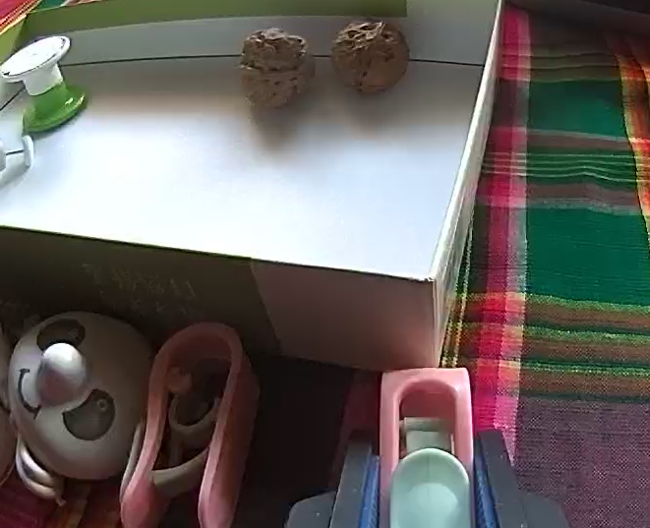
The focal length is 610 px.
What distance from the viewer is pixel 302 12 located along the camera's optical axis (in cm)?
23.4

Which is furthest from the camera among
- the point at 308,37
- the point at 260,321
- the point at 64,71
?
the point at 64,71

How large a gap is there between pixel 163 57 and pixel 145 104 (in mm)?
39

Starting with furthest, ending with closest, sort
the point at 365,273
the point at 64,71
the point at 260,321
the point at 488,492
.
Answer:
the point at 64,71 > the point at 260,321 > the point at 365,273 > the point at 488,492

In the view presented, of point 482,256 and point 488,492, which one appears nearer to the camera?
point 488,492

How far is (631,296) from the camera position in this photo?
14.4 cm

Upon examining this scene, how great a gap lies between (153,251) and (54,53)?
0.150 meters

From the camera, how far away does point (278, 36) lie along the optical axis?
0.679 feet

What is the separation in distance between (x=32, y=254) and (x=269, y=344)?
0.068 meters

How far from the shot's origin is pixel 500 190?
178 millimetres

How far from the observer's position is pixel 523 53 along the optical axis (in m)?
0.233

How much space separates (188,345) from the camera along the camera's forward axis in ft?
0.444

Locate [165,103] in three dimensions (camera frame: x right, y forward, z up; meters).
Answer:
(-0.067, 0.240, 0.066)

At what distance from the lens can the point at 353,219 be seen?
176 mm

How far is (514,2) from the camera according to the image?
0.255 metres

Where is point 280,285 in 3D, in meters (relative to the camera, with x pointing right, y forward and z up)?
(-0.009, 0.126, -0.004)

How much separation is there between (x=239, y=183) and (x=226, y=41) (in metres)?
0.092

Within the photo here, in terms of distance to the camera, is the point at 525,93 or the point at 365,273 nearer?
the point at 365,273

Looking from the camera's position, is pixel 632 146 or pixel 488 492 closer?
pixel 488 492

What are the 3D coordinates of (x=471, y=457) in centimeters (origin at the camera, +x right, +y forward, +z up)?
(2.6, 10.4, -3.5)

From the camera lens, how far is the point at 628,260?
153 mm

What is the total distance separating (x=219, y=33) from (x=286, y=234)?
124 millimetres

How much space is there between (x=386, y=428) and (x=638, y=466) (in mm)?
58
